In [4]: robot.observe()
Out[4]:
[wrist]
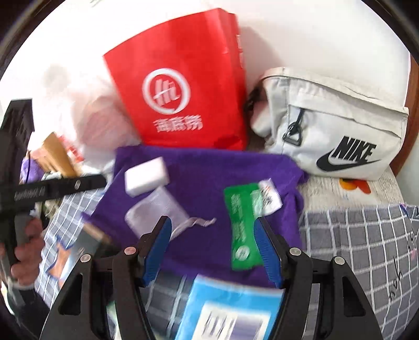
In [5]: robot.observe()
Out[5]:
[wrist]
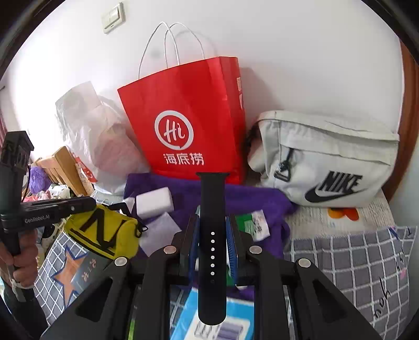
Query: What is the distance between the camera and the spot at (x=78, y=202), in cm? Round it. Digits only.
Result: 15
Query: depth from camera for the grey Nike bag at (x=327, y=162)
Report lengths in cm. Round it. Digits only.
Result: 22
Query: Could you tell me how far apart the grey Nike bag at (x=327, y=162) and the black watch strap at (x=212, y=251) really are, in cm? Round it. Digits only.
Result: 24
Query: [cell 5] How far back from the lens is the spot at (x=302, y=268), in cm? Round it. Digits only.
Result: 6
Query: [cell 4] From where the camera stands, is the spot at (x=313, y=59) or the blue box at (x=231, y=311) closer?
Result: blue box at (x=231, y=311)
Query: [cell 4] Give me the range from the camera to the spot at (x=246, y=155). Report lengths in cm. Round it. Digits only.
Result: 27
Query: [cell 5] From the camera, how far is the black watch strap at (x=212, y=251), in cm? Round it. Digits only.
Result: 11
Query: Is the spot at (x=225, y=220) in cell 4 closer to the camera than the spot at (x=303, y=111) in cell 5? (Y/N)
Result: Y
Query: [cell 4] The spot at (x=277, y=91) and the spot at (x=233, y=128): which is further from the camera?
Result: spot at (x=233, y=128)
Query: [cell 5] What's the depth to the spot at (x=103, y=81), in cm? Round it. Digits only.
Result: 36
